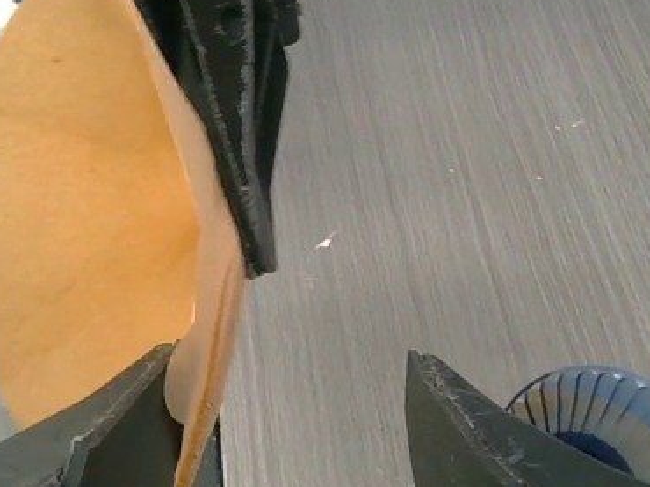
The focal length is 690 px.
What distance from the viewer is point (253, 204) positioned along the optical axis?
209mm

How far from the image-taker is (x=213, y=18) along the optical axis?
0.588ft

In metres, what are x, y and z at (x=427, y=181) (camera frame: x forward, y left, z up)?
(0.596, -0.087, 0.052)

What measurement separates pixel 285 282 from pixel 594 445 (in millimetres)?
287

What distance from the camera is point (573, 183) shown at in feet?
1.91

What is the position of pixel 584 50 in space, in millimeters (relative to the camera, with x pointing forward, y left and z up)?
(647, -238, 177)

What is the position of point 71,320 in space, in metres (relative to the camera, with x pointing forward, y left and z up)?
(0.154, 0.058, -0.018)

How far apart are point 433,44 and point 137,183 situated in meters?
0.57

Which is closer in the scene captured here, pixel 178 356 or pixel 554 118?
pixel 178 356

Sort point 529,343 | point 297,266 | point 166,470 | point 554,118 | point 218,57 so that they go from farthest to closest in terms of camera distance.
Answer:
point 554,118 > point 297,266 > point 529,343 > point 218,57 > point 166,470

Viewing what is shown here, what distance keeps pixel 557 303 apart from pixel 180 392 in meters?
0.45

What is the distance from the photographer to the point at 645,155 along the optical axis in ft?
1.93

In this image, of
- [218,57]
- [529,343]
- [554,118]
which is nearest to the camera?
[218,57]

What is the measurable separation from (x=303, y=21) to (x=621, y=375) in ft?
1.66

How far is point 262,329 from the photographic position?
0.55m

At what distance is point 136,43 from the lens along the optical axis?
0.461 feet

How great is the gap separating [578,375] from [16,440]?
0.909 ft

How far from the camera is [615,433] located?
1.084 ft

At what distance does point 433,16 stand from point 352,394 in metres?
0.39

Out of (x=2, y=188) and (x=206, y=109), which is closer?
(x=2, y=188)

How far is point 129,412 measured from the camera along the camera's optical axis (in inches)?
4.06

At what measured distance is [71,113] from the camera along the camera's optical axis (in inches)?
5.61

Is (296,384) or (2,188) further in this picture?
(296,384)
